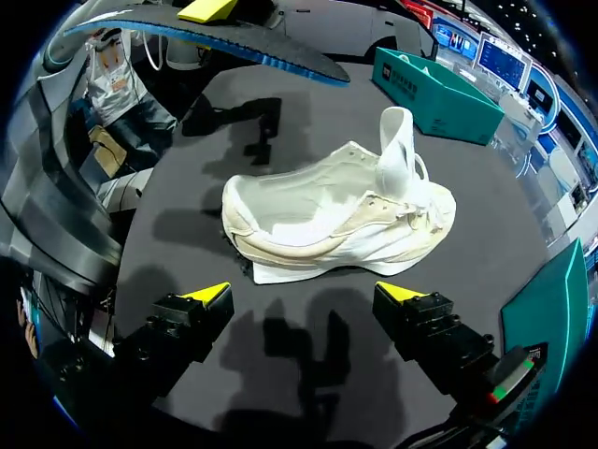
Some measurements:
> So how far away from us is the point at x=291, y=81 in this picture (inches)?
approx. 21.2 inches
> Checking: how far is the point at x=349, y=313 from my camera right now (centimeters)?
approx. 19.7 centimeters
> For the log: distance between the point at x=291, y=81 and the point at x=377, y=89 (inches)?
approx. 11.0 inches
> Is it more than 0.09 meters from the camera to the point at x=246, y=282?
yes
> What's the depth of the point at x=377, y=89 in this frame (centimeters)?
approx. 52.0 centimeters
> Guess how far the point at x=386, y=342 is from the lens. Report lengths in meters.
approx. 0.175 meters
